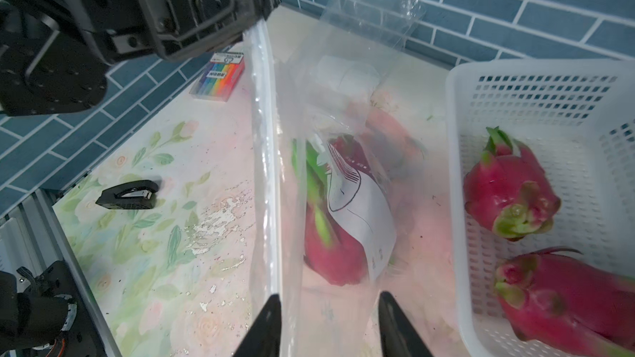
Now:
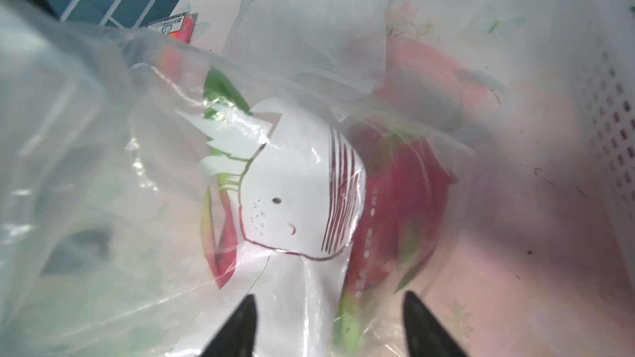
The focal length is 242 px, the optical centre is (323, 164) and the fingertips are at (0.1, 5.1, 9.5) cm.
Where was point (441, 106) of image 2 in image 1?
[394, 154]
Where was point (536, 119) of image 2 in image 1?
[437, 171]
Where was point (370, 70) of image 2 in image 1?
[357, 124]
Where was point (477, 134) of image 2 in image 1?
[409, 172]
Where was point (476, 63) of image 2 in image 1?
[416, 135]
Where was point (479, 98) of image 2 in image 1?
[414, 154]
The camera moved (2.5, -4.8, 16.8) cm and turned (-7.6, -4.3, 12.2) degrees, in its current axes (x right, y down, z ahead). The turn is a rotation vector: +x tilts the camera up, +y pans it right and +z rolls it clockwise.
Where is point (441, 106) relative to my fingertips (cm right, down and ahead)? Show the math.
Same point in image 1: (394, 154)
Lens distortion: small
With the camera's turn undone = (394, 154) rotated by (7.6, 4.3, -12.2) degrees = (408, 103)
Shift in x = 408 - 441 = -33 px
Pixels from centre = 408 - 323 = 85 px
Depth = (focal length * move right - pixels from centre * move ahead) / shift = (242 * 2.5 - 85 * 16.8) / (-33) = (605 - 1428) / (-33) = -823 / (-33) = 24.9 cm
Right of the camera ~ 12.2 cm
Down from the camera ~ -5.6 cm
From the fingertips = (right, down, depth) - fingertips = (12.2, -5.6, 24.9) - (0.1, 5.1, 9.5) = (12.1, -10.7, 15.4) cm
Between the fingers? no
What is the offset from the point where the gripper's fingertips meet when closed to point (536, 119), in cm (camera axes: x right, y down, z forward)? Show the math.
Same point in image 1: (437, 171)
Lens distortion: small
With the camera's turn undone = (437, 171) rotated by (7.6, 4.3, -12.2) degrees = (457, 111)
Shift in x = 457 - 536 = -79 px
Pixels from centre = 457 - 323 = 134 px
Depth = (focal length * move right - pixels from centre * move ahead) / shift = (242 * 2.5 - 134 * 16.8) / (-79) = (605 - 2251.2) / (-79) = -1646.2 / (-79) = 20.8 cm
Right of the camera ~ 18.3 cm
Down from the camera ~ -3.7 cm
From the fingertips = (right, down, depth) - fingertips = (18.3, -3.7, 20.8) - (0.1, 5.1, 9.5) = (18.2, -8.8, 11.3) cm
Between the fingers? no
